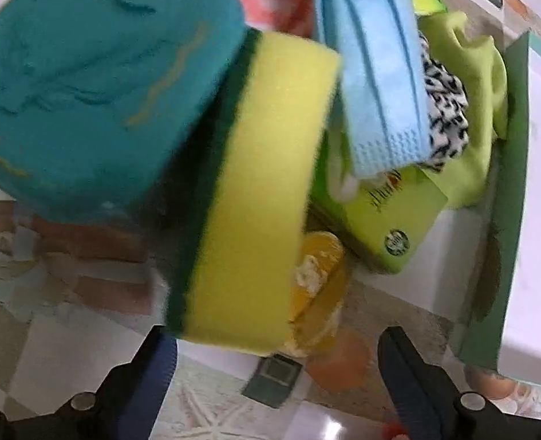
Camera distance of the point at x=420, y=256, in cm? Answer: About 16.6 cm.
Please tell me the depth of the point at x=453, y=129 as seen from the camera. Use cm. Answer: That's 14.3 cm.
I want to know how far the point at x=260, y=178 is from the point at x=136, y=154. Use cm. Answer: That's roughly 3.2 cm.
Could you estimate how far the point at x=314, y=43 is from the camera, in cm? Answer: About 9.4 cm from the camera.
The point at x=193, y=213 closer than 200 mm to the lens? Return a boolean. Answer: True
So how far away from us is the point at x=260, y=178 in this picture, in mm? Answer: Looks like 90 mm.
